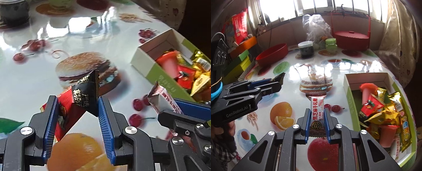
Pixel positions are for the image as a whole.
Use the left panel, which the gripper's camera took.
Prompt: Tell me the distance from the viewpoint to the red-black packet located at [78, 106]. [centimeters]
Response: 12 cm

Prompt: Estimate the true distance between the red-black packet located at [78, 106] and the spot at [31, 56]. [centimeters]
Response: 16 cm

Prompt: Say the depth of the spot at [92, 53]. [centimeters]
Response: 27 cm

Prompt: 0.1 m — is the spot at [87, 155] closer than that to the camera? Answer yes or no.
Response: no

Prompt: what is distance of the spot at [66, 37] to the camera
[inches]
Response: 11 in

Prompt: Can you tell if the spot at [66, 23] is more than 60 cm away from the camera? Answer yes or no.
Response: no

